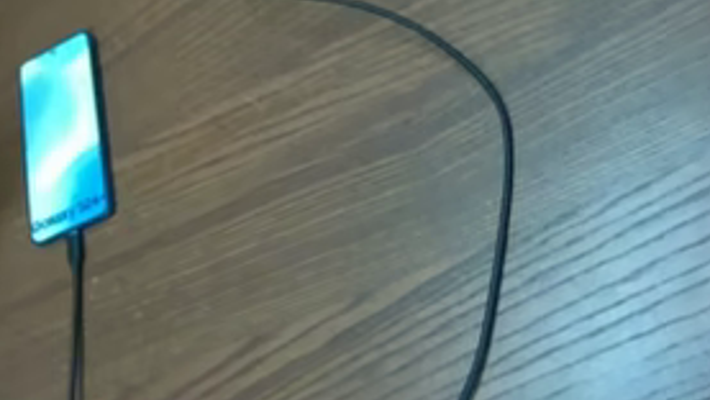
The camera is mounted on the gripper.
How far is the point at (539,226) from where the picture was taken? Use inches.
18.3
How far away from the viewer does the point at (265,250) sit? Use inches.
21.1
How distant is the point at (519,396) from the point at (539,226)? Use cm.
9.0
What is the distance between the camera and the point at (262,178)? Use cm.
54.9
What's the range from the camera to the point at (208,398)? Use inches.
20.9
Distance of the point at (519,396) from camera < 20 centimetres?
No
